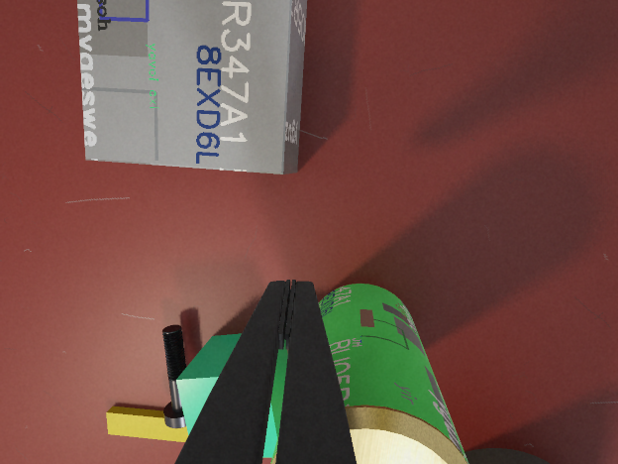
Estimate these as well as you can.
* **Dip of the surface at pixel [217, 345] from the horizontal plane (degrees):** 90 degrees
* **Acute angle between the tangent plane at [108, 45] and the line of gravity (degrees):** 90 degrees
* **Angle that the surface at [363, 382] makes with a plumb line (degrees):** 0 degrees
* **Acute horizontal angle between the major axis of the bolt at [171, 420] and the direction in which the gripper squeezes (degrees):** 87 degrees
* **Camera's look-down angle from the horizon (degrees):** 77 degrees
